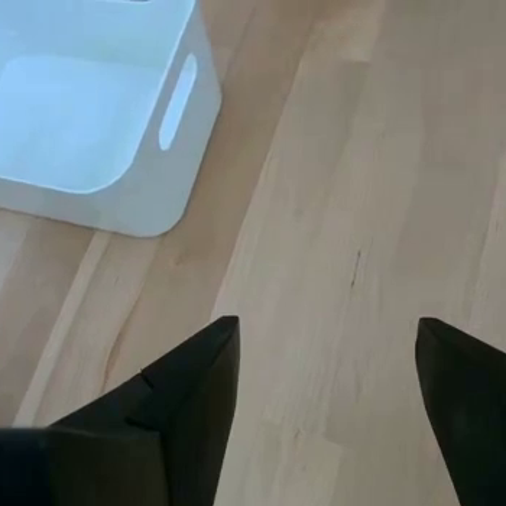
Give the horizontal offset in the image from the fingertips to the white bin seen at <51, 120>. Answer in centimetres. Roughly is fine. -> 18 cm to the left.
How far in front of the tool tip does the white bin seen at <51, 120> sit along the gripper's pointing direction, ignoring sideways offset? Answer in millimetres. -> About 251 mm.
